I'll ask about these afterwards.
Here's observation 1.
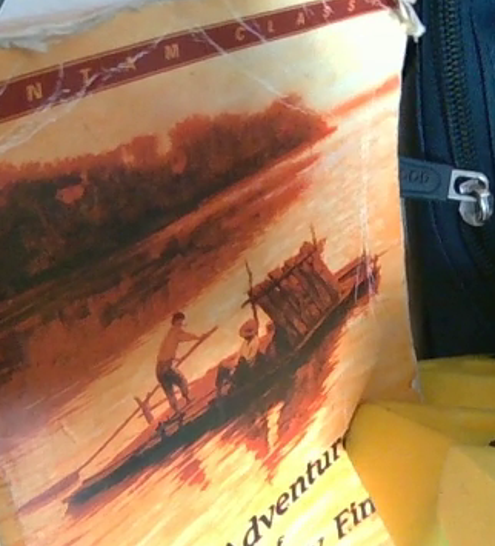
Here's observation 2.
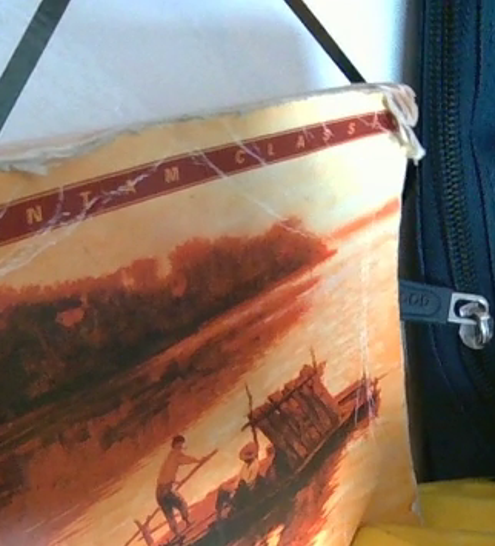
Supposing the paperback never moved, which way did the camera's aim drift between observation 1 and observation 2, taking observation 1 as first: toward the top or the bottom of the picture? The top
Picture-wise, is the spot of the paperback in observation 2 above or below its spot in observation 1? Below
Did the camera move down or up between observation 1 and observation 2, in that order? Up
